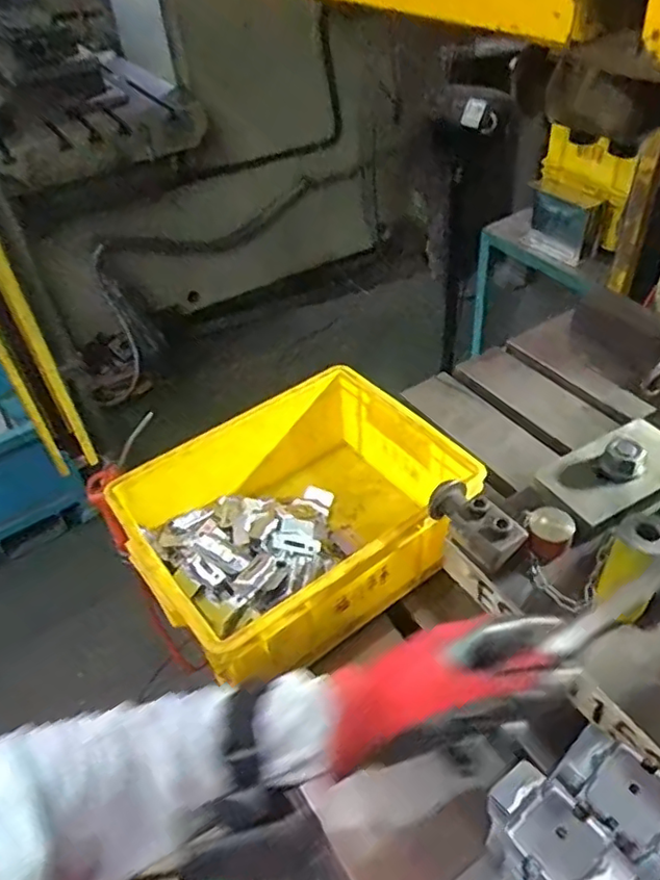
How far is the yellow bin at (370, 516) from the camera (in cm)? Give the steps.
Opposite edges: (163, 614), (470, 454)
True size ≈ 39.2 cm
Size in pixels = √((470 - 163)² + (614 - 454)²) = 346 px
Focal length ≈ 630 px
Depth = focal length · true size / size in pixels = 630 · 39.2 / 346 = 71.4 cm
